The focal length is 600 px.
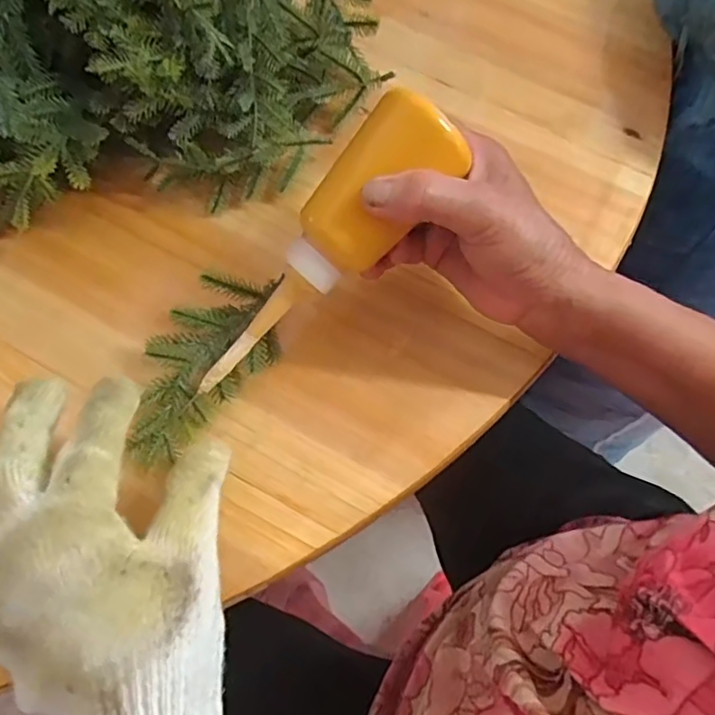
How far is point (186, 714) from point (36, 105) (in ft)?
1.07

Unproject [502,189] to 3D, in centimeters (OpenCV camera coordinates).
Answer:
(7.0, -8.1, 28.8)

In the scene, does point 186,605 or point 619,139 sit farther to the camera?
point 619,139

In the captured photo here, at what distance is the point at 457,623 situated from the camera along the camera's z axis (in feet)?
1.16

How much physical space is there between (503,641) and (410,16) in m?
0.45

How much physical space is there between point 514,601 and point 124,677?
0.20 m

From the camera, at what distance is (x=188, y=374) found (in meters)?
0.32

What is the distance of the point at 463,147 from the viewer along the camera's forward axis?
286mm

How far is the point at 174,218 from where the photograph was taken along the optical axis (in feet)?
1.24

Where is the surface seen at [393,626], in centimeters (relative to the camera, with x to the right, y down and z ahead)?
(5.8, 43.8, 97.6)

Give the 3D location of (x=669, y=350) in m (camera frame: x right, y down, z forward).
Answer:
(0.161, -0.003, 0.310)

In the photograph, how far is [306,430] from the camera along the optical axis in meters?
0.33

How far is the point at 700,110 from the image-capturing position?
438mm

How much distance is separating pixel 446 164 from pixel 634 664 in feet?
0.75

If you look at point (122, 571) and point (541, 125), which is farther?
point (541, 125)

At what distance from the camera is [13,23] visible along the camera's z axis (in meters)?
0.34

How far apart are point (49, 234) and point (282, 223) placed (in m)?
0.14

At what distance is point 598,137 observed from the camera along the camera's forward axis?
43.9cm

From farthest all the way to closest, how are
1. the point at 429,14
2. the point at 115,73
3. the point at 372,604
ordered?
1. the point at 372,604
2. the point at 429,14
3. the point at 115,73

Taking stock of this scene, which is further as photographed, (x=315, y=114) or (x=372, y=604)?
(x=372, y=604)

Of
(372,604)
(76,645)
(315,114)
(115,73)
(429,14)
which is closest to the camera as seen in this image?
(76,645)

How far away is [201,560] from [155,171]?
9.86 inches

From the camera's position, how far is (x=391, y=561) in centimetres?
100.0
